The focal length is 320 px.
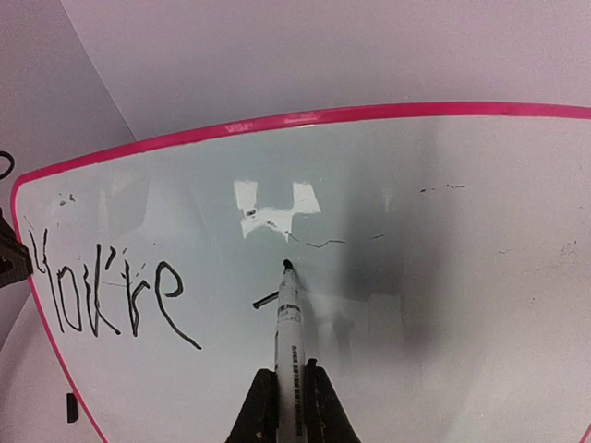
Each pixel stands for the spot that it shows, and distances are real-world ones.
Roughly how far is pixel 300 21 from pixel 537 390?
48.1cm

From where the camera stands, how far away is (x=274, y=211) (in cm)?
13.5

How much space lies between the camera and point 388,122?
117 mm

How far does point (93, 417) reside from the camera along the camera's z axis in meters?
0.208

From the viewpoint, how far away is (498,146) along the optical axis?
11.0 cm

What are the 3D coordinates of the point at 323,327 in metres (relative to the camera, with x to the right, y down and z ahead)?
(0.016, 0.048, 0.143)

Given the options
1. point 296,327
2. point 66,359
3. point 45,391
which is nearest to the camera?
point 296,327

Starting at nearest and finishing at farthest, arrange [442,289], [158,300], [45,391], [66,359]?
1. [442,289]
2. [158,300]
3. [66,359]
4. [45,391]

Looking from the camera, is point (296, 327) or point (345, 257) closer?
point (296, 327)

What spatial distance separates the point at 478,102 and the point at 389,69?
0.350 meters

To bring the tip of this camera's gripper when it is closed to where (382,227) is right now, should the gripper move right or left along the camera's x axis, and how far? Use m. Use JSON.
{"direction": "right", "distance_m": 0.036}

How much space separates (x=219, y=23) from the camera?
423 mm

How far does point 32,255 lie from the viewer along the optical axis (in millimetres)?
175

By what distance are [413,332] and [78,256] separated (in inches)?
7.54

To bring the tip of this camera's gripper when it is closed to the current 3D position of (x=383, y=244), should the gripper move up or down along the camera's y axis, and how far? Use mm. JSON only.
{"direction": "up", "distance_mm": 43}

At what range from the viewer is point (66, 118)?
535 mm

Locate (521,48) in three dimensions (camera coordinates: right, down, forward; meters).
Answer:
(0.303, -0.229, 0.295)

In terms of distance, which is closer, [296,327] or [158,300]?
[296,327]

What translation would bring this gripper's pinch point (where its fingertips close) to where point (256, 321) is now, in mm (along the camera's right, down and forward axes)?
(-18, -4, 55)

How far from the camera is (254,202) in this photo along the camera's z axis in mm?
136

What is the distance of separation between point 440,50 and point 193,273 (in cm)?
41.2

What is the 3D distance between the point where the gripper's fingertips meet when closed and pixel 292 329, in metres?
0.018

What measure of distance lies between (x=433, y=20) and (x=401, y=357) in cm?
39.5

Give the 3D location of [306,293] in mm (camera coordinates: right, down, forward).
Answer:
(8, 31, 141)

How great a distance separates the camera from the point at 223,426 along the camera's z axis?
0.564ft

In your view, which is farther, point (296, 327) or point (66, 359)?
point (66, 359)

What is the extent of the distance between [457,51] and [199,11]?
38.7cm
